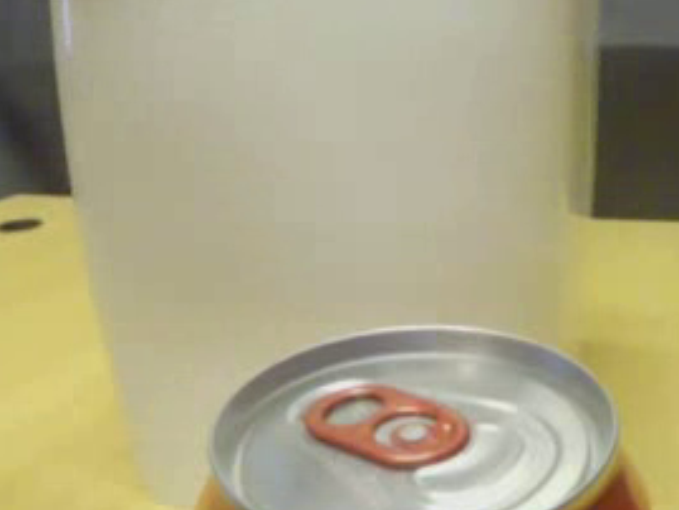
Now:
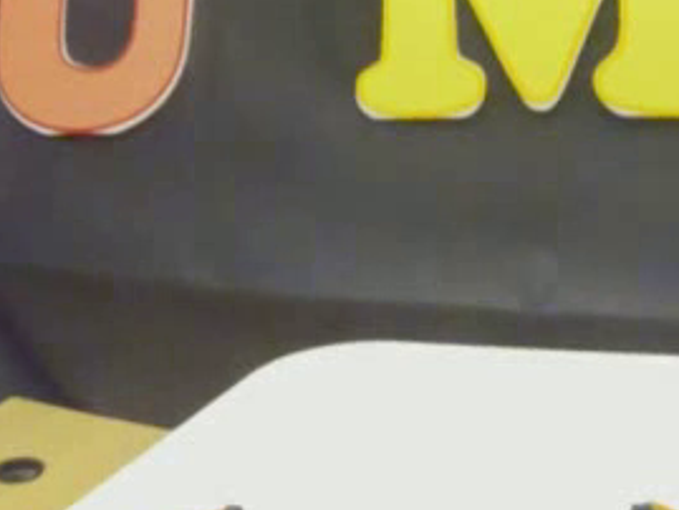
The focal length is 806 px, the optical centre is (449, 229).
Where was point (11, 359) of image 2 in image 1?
[13, 149]
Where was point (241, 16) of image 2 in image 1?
out of view
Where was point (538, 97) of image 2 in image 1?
out of view
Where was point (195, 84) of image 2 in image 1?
out of view
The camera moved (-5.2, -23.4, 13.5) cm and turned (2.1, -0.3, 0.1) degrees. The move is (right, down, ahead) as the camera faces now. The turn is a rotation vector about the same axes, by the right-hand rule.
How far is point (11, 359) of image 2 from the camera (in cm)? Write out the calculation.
Same point in image 1: (13, 149)
Lens distortion: too large to triangulate
Estimated depth ≈ 84.2 cm
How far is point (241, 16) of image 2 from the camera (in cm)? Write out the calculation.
Same point in image 1: out of view, so can't triangulate
Estimated depth ≈ 67.5 cm
